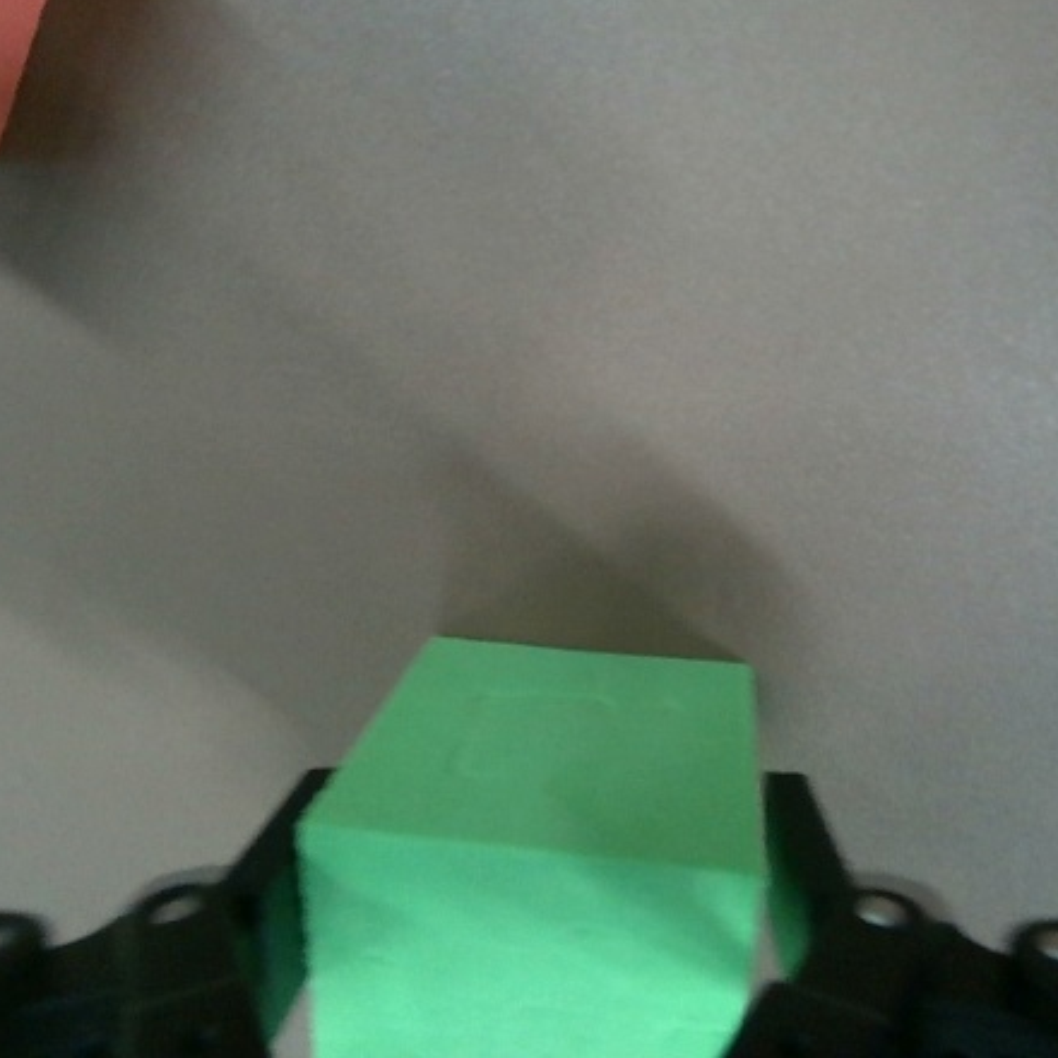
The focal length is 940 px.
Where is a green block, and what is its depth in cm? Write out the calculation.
Position in the image: (535, 866)
Edges: (299, 848), (761, 848)
Apparent size = 761 - 299 = 462 px
Real size ≈ 5.9 cm
Distance from the camera = focal length · real size / apparent size = 940 · 5.9 / 462 = 12.0 cm
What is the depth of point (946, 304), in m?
0.152
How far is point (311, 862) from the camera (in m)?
0.120
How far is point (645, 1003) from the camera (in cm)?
12.1
